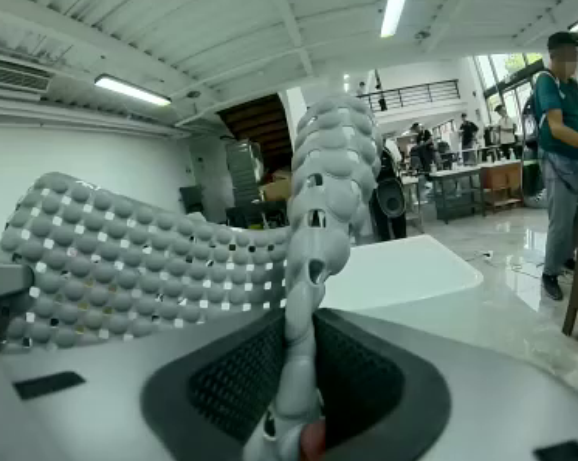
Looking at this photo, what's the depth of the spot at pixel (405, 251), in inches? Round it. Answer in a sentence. The estimated depth of the spot at pixel (405, 251) from the camera is 51 inches.
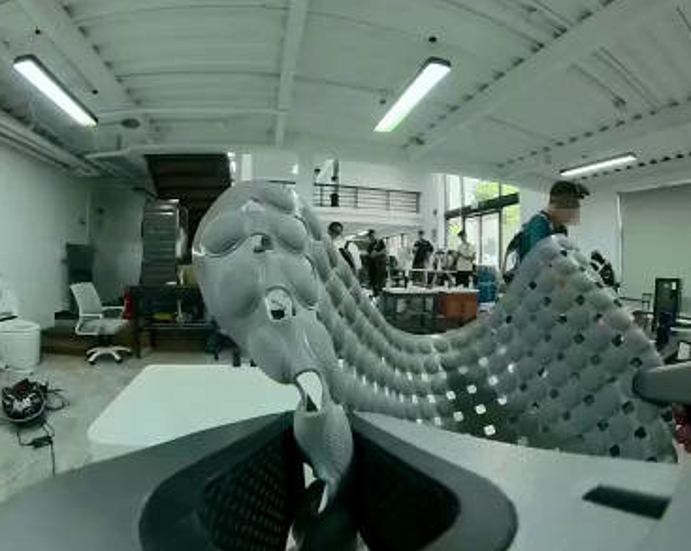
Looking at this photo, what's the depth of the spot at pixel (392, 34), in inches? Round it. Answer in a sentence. The estimated depth of the spot at pixel (392, 34) from the camera is 71 inches.
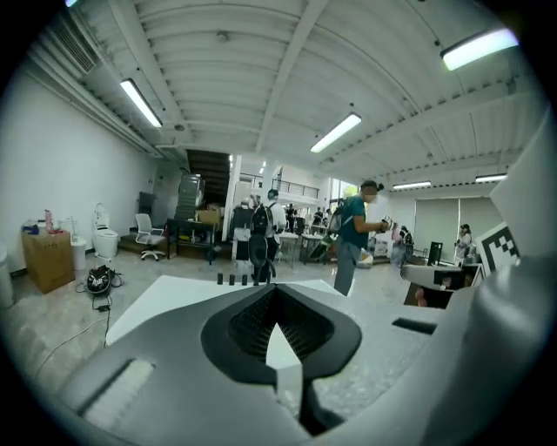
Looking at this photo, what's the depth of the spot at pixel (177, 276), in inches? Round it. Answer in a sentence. The estimated depth of the spot at pixel (177, 276) from the camera is 70 inches.
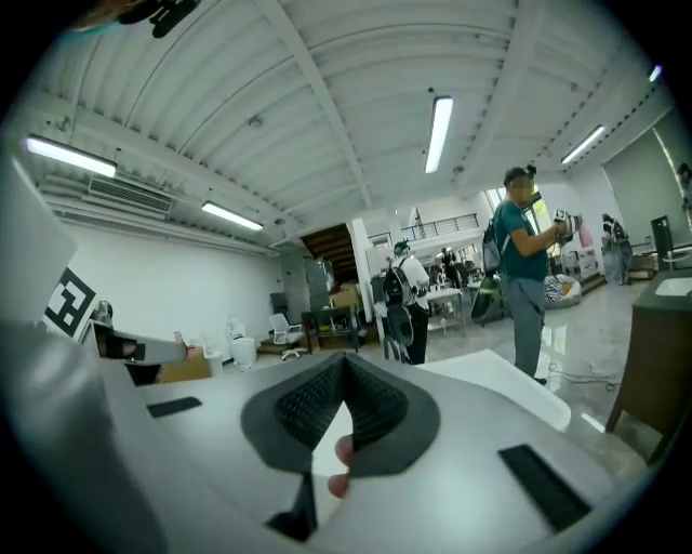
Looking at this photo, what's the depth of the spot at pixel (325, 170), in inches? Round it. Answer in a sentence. The estimated depth of the spot at pixel (325, 170) from the camera is 86 inches.
